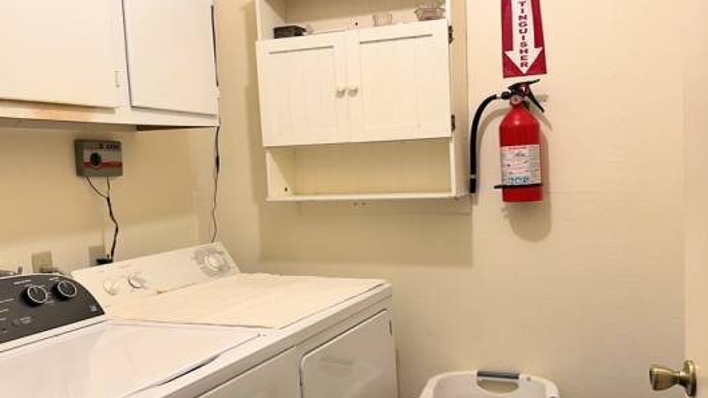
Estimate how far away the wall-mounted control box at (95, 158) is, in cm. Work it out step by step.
Opposite edges: (74, 159), (123, 159)
Physical size ≈ 17.2 cm
Apparent size = 123 − 74 = 49 px
Focal length ≈ 670 px
Depth = focal length × physical size / apparent size = 670 × 17.2 / 49 = 235.2 cm
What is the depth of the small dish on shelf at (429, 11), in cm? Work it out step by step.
Opposite edges: (414, 13), (445, 10)
Physical size ≈ 10.9 cm
Apparent size = √((445 − 414)² + (13 − 10)²) = 31 px
Depth = focal length × physical size / apparent size = 670 × 10.9 / 31 = 235.6 cm
